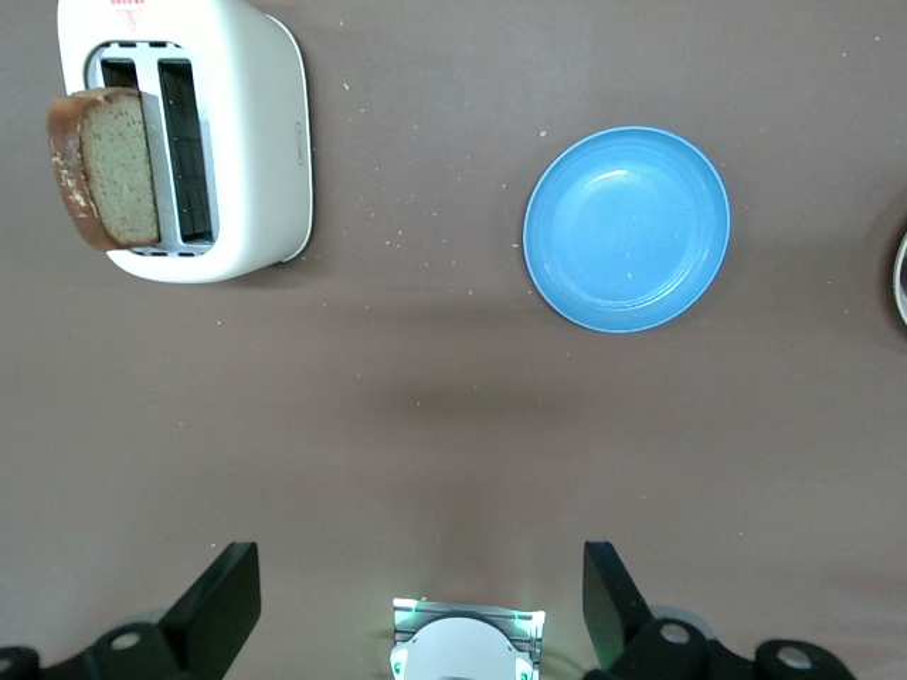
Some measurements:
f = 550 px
If I wanted my jaws lined up with the bread located at (95, 126), how far would I slide sideways? In inches, please. No need to be exact. Leave out the unit. Use signs: + is right.
Answer: -9
Quick one: in the hand's frame, is the bread located at (95, 126) up or down from the tool line, and how far? In inches, please. No need to be exact. Leave out the unit. Positive means up.
Answer: 7
The gripper tips — how far from the toaster located at (216, 67)? In inches, please. No need to be exact. Leave out the unit.
Answer: 15
Given the gripper's current pointing direction, how far ahead of the fingertips is the bread located at (95, 126)? In inches, please. No need to be exact. Leave out the unit.
Answer: 8
